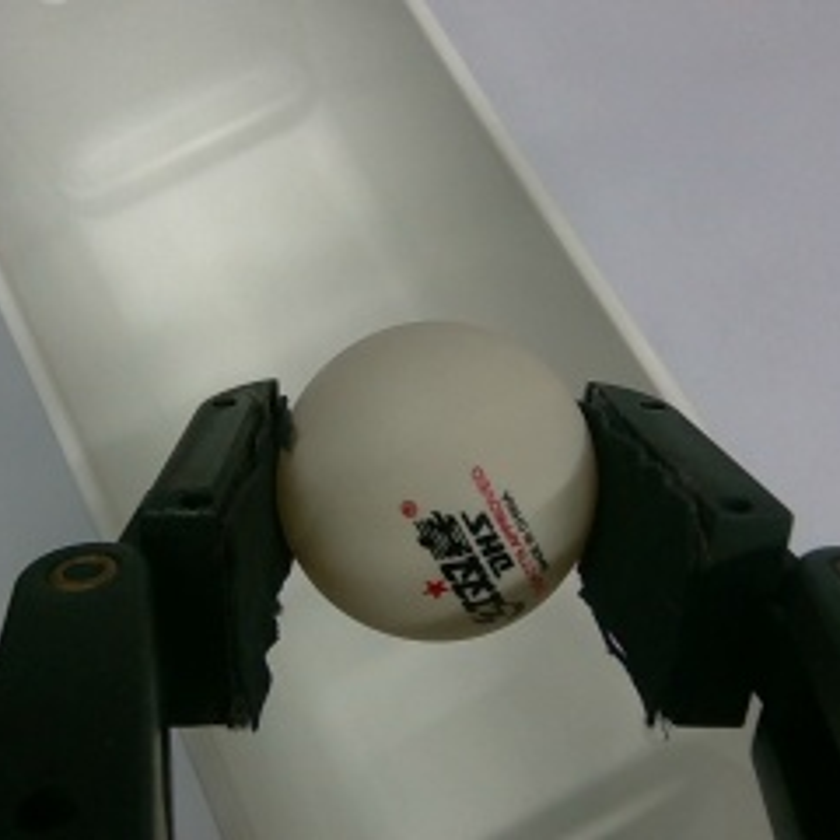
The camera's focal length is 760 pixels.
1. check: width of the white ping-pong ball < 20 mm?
no
